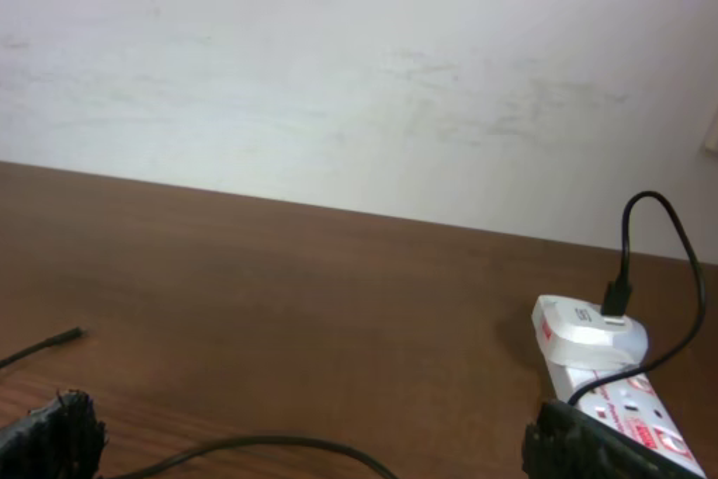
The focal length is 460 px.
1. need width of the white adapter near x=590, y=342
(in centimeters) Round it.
5 centimeters
